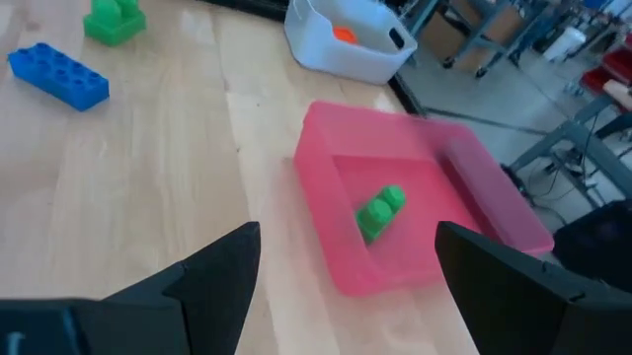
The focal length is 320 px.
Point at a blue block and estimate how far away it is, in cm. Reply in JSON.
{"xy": [42, 65], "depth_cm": 25.5}
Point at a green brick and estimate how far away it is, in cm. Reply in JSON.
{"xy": [115, 21], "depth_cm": 31.8}
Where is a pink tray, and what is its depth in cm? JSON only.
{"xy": [367, 149], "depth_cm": 38.3}
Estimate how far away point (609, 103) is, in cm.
184.9
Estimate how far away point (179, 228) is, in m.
0.24
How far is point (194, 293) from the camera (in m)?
0.06
